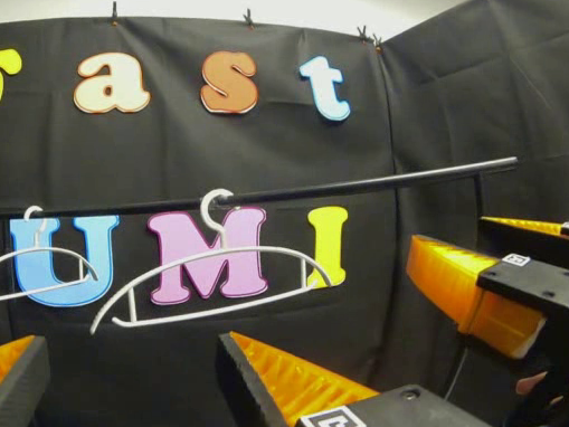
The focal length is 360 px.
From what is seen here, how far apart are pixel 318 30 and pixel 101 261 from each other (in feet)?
4.074

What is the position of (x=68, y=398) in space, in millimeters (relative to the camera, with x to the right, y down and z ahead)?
(-556, 665, 801)

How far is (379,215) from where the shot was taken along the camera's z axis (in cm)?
128.5

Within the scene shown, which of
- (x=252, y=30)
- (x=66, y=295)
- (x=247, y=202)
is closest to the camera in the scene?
(x=247, y=202)

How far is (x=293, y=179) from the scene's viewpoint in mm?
1157

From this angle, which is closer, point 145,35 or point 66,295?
point 66,295

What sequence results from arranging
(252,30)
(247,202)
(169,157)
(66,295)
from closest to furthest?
(247,202)
(66,295)
(169,157)
(252,30)

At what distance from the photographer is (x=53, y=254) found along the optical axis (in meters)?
0.804

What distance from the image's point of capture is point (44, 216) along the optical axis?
562mm

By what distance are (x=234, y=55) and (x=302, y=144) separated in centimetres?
41.6

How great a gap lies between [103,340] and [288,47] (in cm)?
126.9

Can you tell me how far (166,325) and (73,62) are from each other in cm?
96.9

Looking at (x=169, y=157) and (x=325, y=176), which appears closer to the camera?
(x=169, y=157)

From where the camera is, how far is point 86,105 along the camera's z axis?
0.892 m

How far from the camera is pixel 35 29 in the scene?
816mm

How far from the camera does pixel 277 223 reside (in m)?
1.106

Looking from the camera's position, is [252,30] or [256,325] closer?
[256,325]

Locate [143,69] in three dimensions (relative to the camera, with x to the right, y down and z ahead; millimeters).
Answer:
(-419, -521, 981)

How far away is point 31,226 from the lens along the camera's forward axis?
77.6 cm

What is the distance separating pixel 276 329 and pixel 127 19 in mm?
1271

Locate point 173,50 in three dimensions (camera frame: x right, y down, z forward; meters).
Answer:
(-0.331, -0.616, 1.036)

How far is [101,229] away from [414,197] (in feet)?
3.539

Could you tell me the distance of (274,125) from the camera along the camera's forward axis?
3.762 ft
